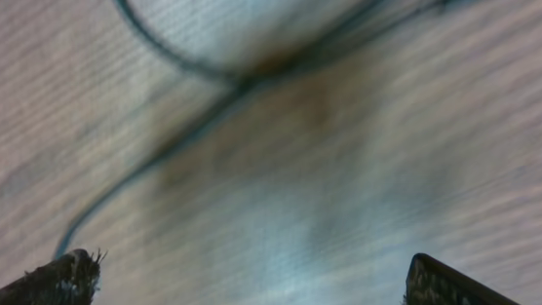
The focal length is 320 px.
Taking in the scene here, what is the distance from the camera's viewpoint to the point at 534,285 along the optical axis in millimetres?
170

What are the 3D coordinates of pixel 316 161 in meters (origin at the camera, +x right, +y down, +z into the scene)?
(0.021, 0.004, 0.149)

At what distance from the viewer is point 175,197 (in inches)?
6.12

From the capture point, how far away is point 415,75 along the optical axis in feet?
0.445

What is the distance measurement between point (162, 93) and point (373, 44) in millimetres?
93

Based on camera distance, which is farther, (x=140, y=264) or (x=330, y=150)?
(x=140, y=264)

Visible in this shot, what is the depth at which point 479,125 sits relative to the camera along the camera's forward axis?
142 millimetres

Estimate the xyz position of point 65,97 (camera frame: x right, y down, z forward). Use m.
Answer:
(-0.094, -0.025, 0.140)

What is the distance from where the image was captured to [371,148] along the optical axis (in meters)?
0.146

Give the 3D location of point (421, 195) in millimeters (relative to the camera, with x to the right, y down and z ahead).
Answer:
(72, 20, 154)

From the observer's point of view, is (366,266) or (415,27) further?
(366,266)

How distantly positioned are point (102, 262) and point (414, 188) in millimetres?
168

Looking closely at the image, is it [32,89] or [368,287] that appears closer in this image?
[32,89]

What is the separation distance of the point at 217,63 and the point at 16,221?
0.139m

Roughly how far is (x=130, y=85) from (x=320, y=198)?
0.336 feet

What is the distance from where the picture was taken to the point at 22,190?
0.509 feet

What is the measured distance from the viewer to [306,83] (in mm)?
137

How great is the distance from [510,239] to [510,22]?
0.336 ft

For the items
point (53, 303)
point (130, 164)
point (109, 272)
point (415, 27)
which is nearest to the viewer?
point (53, 303)

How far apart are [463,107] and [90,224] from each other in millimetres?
189

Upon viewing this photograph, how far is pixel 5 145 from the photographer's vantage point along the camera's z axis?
147mm

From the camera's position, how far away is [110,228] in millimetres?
162

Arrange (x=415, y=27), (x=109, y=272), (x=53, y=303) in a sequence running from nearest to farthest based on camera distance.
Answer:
1. (x=53, y=303)
2. (x=415, y=27)
3. (x=109, y=272)
